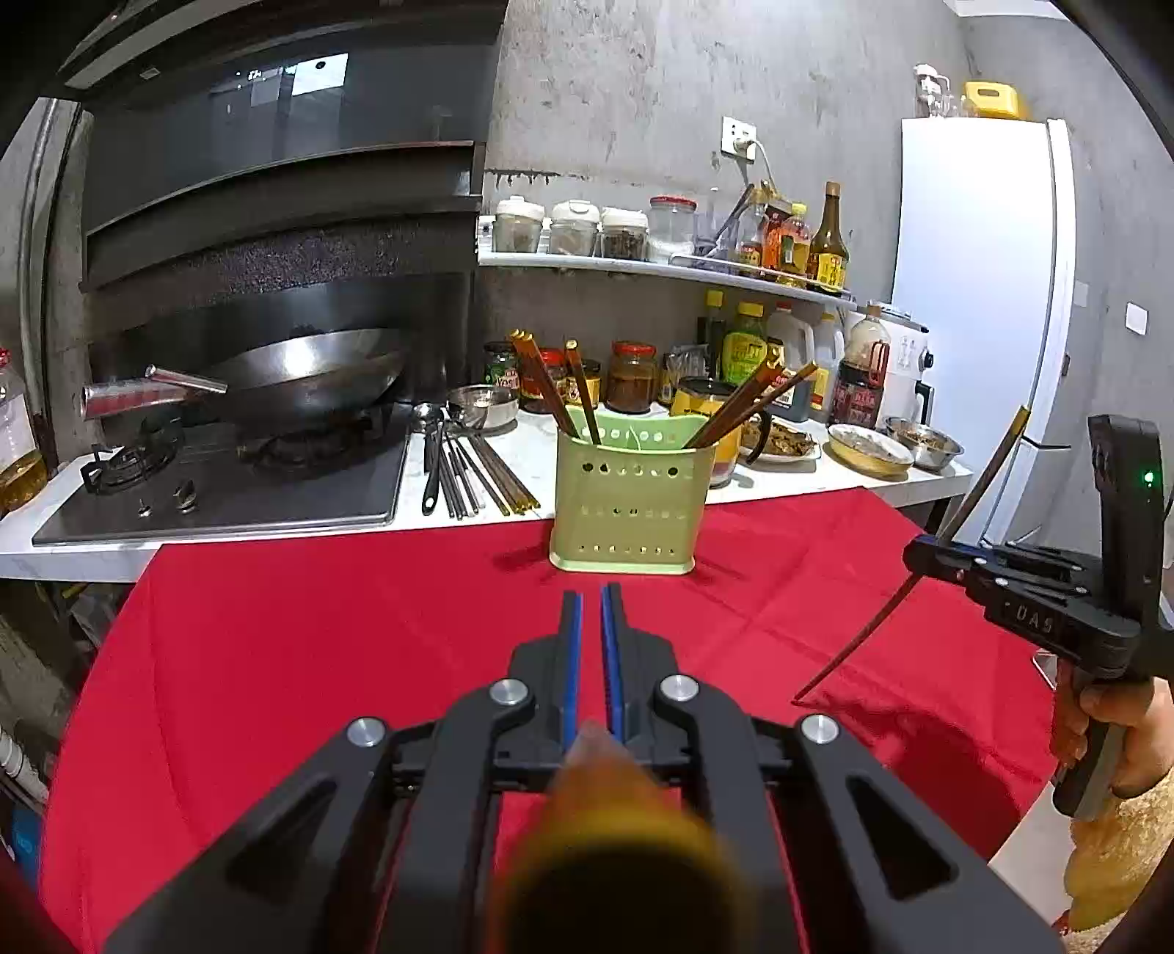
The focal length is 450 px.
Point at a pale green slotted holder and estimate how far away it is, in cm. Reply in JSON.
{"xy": [629, 498], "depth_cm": 38.9}
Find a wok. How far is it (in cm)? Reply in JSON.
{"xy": [287, 385], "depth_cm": 42.0}
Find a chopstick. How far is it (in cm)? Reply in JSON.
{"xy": [523, 343], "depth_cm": 28.7}
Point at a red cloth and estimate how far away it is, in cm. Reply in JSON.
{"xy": [238, 654], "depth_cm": 27.0}
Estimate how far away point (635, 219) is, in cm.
66.7
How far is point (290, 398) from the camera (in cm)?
43.6
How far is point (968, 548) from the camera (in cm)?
18.2
